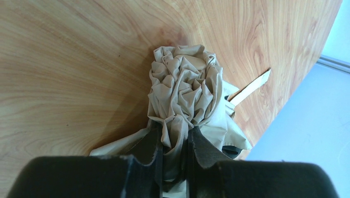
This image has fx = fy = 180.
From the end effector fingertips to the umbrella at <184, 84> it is 4.3 cm.
